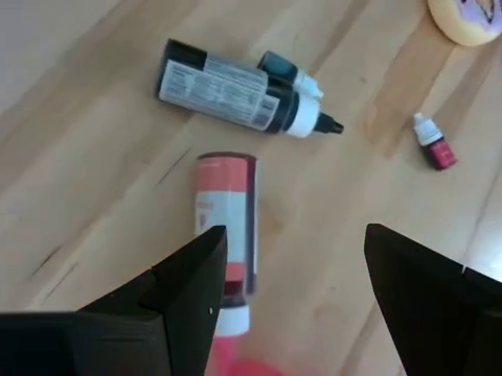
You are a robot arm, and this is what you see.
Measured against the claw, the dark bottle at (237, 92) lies left.
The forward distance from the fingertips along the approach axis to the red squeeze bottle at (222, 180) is 0.08 m.
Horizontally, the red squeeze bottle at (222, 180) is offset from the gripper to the left.
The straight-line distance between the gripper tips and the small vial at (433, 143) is 0.20 m.
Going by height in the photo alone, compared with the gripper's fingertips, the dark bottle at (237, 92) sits higher.
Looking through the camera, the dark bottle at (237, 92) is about 0.19 m away.
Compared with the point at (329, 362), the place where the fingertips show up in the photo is higher.
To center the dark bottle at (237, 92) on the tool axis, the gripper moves 0.03 m left and 0.04 m up.
